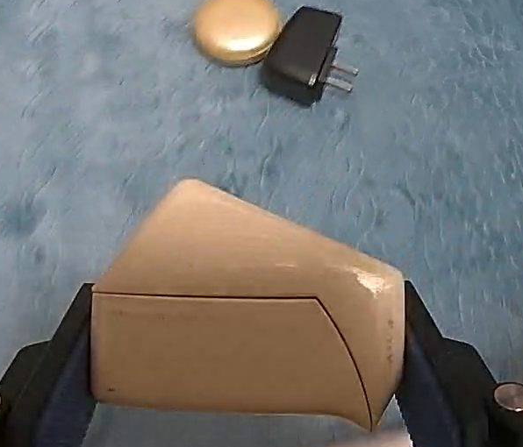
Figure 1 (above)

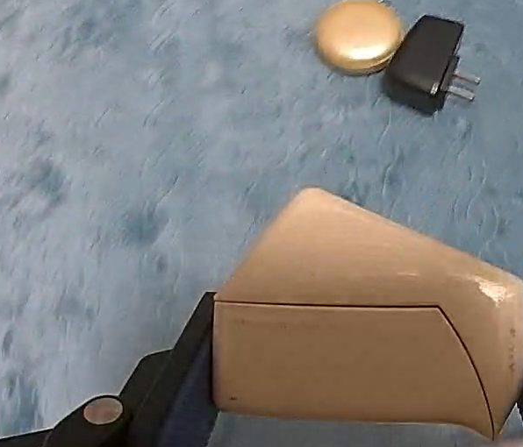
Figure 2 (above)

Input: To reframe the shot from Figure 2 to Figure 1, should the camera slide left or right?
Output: right
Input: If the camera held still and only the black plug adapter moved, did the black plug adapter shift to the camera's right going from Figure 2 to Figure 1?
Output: no
